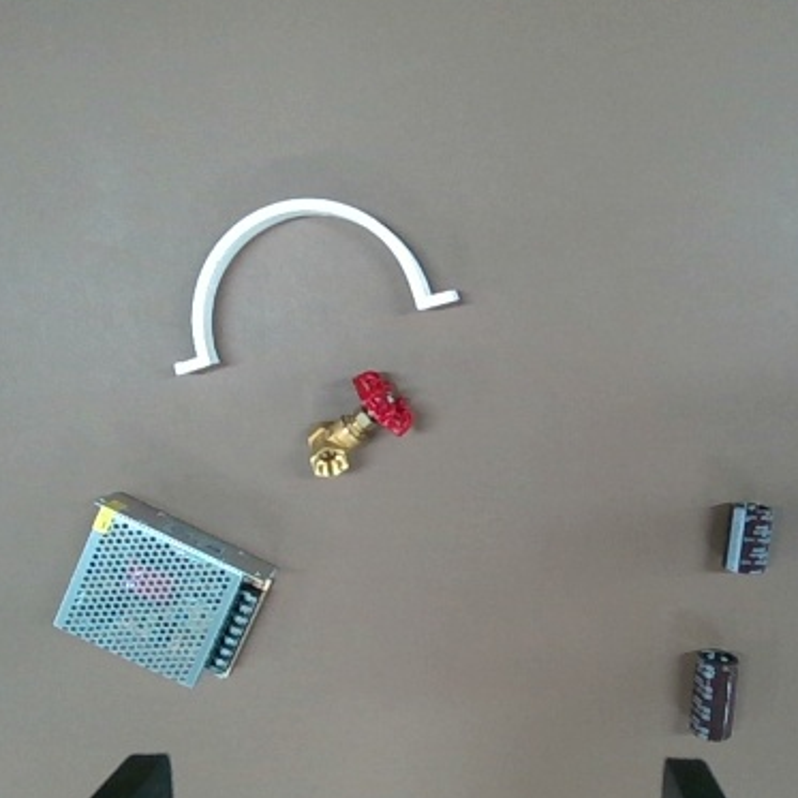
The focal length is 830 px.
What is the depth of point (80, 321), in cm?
58.2
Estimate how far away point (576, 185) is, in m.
0.56
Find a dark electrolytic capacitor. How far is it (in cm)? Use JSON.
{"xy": [715, 668], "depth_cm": 59.8}
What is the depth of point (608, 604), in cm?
61.8
